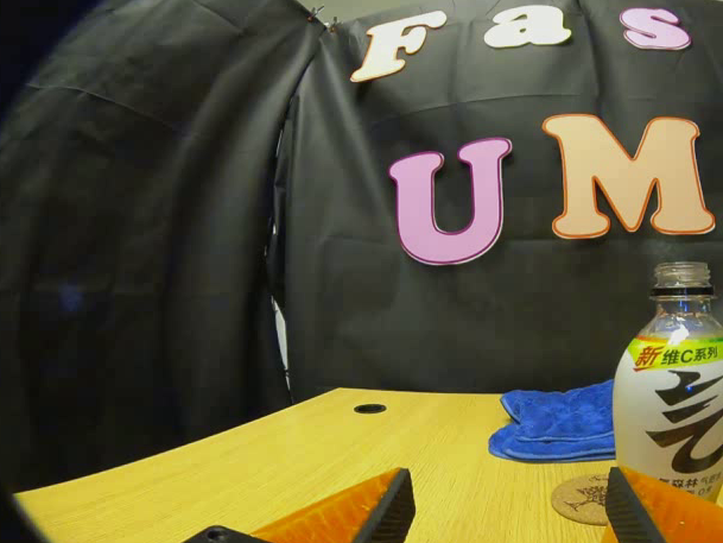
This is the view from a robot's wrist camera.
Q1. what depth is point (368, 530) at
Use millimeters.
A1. It's roughly 88 mm from the lens.

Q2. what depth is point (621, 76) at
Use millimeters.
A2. It's roughly 619 mm from the lens.

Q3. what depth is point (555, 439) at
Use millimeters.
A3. It's roughly 332 mm from the lens.

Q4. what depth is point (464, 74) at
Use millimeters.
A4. It's roughly 795 mm from the lens.

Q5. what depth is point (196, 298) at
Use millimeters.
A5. It's roughly 829 mm from the lens.

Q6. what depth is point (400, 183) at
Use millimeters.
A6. It's roughly 831 mm from the lens.

